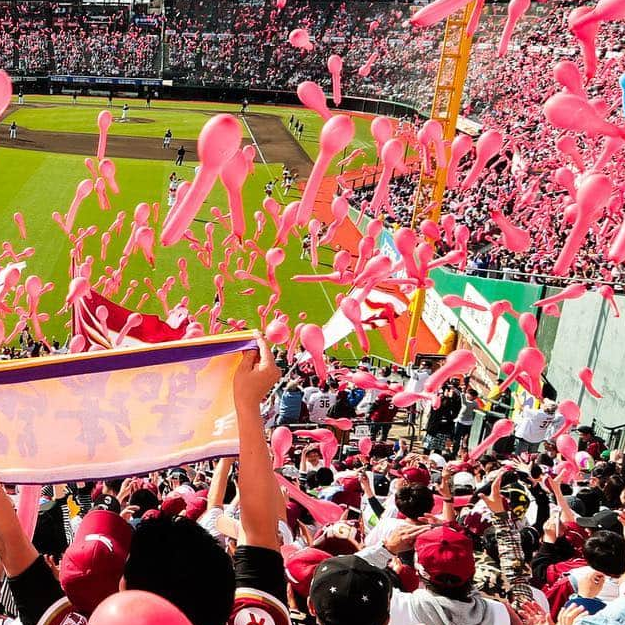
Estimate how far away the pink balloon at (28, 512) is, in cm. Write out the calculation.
Edges: (33, 484), (28, 538)
True span ≈ 17.7 cm
Apparent span = √((33 - 28)² + (538 - 484)²) = 54 px
Focal length ≈ 880 px
Depth = focal length × true span / apparent span = 880 × 17.7 / 54 = 288.4 cm
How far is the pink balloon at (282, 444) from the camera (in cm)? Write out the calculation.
Edges: (280, 426), (280, 467)
True span ≈ 31.2 cm
Apparent span = 467 - 426 = 41 px
Depth = focal length × true span / apparent span = 880 × 31.2 / 41 = 669.7 cm
